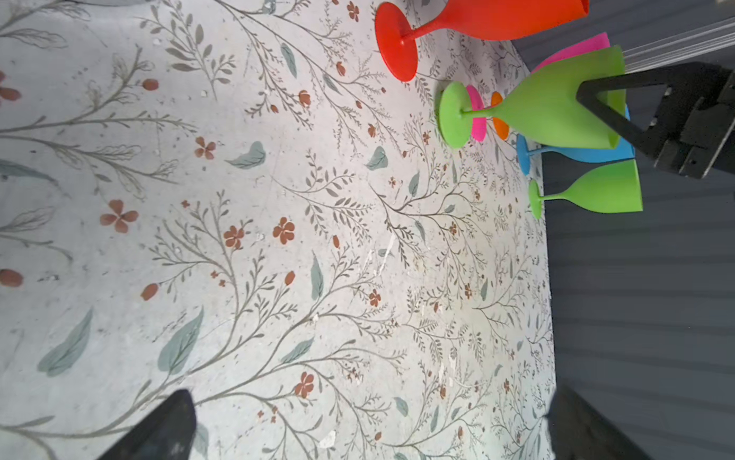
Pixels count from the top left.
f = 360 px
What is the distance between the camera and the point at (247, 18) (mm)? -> 225 mm.
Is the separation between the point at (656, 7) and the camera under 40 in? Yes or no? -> Yes.
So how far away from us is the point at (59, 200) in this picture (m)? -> 0.151 m.
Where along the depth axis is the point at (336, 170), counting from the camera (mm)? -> 280 mm.
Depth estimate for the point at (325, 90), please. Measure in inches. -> 10.8 in.
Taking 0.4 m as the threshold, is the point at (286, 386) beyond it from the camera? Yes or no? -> No.
